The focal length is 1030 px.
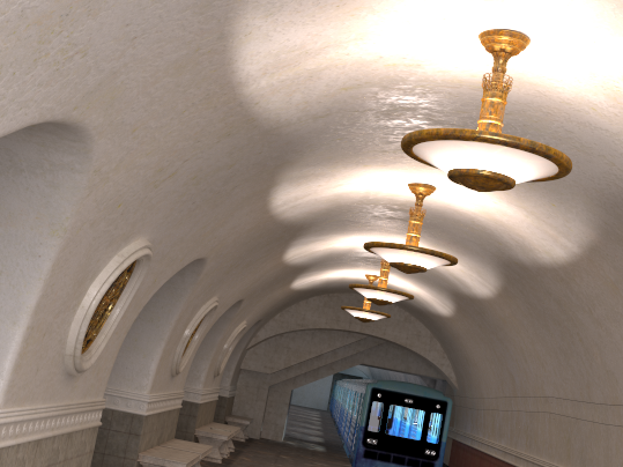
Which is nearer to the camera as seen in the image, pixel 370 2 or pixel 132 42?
pixel 132 42

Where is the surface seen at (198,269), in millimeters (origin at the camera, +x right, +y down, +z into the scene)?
(-1310, 420, 11818)

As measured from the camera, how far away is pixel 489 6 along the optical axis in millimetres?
5739

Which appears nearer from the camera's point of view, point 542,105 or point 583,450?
point 542,105

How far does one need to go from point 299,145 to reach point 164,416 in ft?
22.2

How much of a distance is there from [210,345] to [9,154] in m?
12.7

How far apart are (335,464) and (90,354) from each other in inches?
611

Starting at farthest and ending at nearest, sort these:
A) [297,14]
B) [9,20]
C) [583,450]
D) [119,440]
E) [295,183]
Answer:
[583,450] > [119,440] > [295,183] > [297,14] > [9,20]

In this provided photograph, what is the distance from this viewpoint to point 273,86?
22.0ft

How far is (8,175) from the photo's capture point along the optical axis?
20.0 ft

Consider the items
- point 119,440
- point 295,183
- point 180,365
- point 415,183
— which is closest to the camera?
point 295,183

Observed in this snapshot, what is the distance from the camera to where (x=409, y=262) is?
1067cm

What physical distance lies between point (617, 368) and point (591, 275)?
4.68 ft

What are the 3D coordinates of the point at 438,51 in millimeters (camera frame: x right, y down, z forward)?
(812, -1164, 6563)

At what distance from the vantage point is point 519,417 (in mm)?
17638

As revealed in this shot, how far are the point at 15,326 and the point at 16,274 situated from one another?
1.13 feet

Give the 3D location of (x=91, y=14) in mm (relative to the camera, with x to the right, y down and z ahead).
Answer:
(-932, -929, 4320)

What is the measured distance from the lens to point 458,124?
8.31 meters

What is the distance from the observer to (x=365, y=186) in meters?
11.2

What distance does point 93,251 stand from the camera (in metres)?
7.21

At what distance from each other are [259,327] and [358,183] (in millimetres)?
13870

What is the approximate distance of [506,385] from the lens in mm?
18446

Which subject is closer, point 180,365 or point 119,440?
point 119,440
